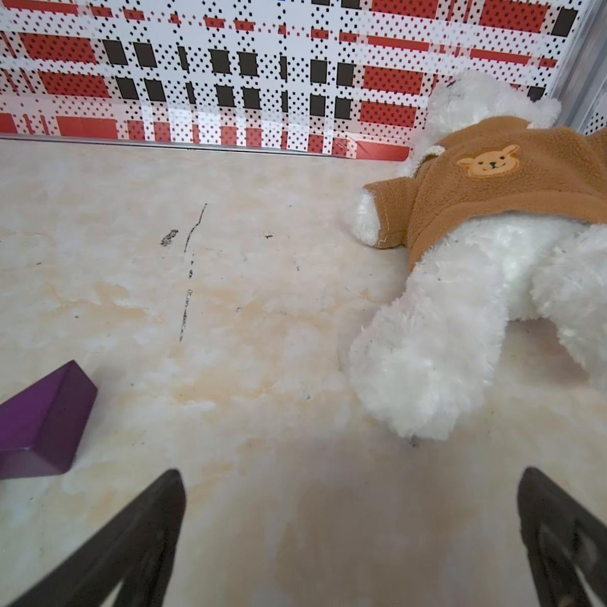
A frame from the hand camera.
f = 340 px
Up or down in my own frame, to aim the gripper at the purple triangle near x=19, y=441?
Down
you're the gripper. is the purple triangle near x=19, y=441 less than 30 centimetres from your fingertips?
Yes
